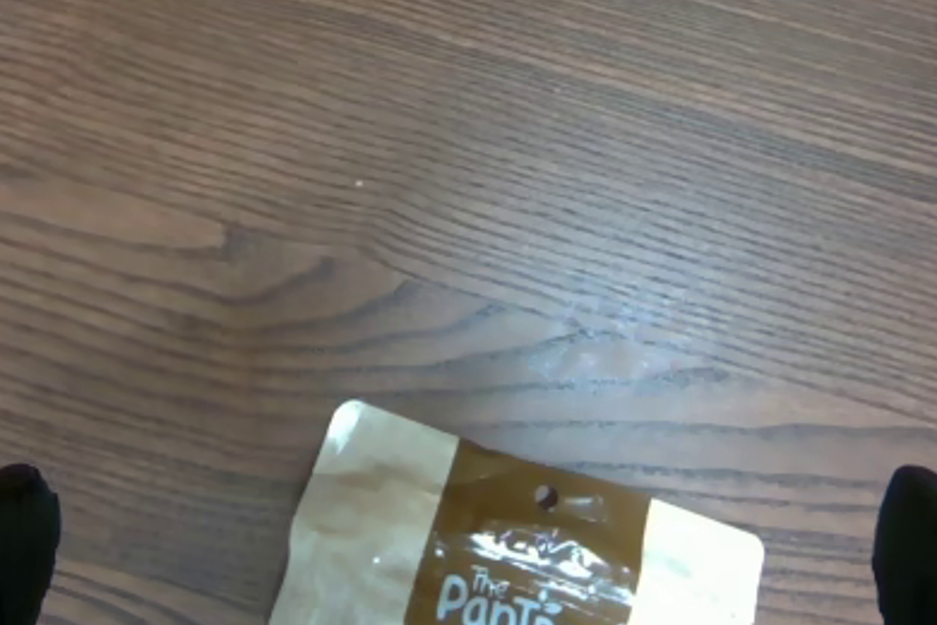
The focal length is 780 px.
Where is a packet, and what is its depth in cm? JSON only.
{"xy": [481, 556], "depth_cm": 24.9}
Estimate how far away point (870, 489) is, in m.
0.276
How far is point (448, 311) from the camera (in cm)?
27.9
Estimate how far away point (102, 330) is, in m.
0.273
